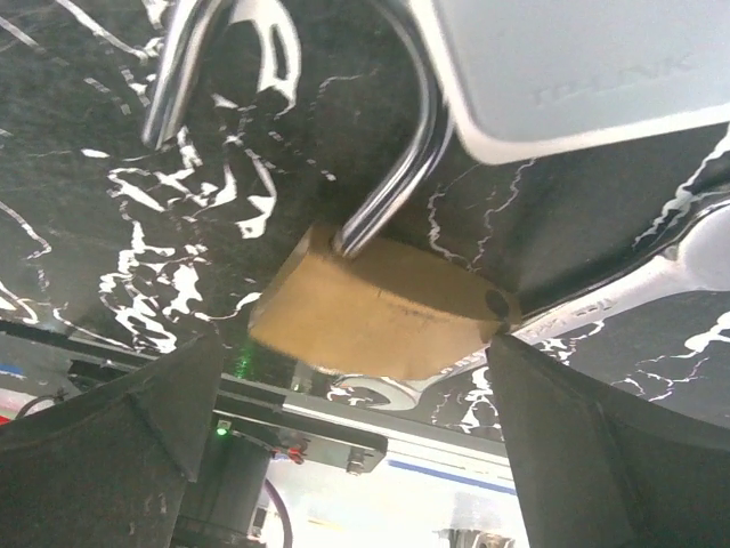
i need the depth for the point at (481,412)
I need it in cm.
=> 23.4 centimetres
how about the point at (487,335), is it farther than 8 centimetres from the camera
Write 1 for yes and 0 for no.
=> 1
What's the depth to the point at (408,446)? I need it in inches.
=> 12.0 inches
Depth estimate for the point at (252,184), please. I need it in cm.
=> 12.8 centimetres
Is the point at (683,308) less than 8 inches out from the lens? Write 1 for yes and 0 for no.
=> 1
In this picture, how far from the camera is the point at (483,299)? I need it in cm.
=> 13.9 centimetres
